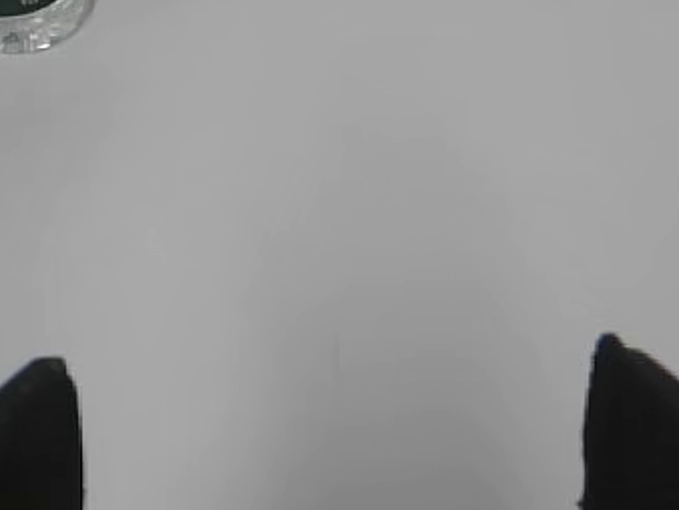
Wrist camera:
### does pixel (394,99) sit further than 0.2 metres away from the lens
Yes

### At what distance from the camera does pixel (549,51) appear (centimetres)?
45.6 centimetres

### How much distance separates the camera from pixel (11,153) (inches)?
16.4 inches

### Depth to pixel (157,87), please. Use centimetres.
43.8 centimetres

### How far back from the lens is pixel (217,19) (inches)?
18.2 inches

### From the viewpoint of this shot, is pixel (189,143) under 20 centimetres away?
No

